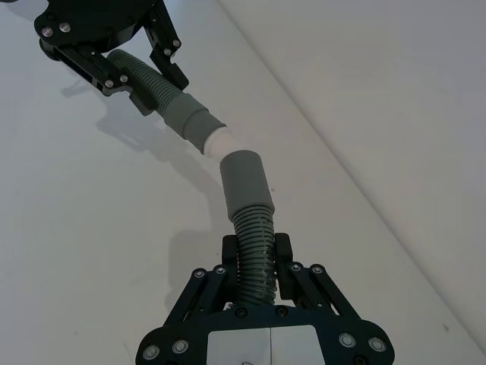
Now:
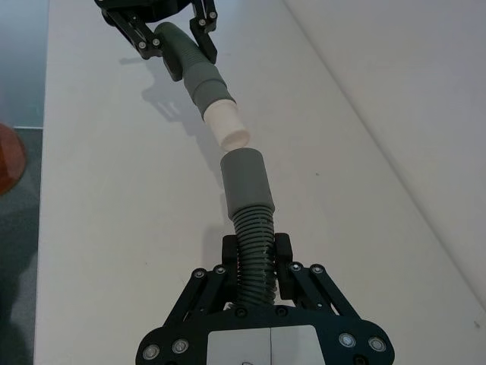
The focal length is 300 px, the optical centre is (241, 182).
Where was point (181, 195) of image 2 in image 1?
[117, 236]
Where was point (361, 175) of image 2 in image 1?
[315, 189]
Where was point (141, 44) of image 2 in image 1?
moved
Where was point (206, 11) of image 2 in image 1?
moved
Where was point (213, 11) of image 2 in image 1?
moved
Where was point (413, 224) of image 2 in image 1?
[372, 236]
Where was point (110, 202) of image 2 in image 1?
[24, 257]
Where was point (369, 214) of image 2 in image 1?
[328, 231]
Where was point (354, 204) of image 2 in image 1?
[311, 222]
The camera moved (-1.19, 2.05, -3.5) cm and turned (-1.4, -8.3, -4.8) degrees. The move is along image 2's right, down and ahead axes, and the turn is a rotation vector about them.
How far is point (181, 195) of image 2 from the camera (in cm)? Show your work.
Match in image 1: (117, 236)
Lens distortion: small
With the camera's turn undone = (117, 236) rotated by (1.4, 8.3, 4.8) degrees = (162, 218)
Disparity in y = 218 - 195 = 23 px
Pixels from centre = 218 - 182 = 36 px
Depth = (focal length * move down - pixels from centre * move ahead) / disparity = (300 * 2.05 - 36 * (-3.5)) / 23 = (615 - (-126)) / 23 = 741 / 23 = 32.2 cm
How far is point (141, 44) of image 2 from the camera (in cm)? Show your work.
Match in image 1: it moved, so can't triangulate
Depth by eye ≈ 22.7 cm
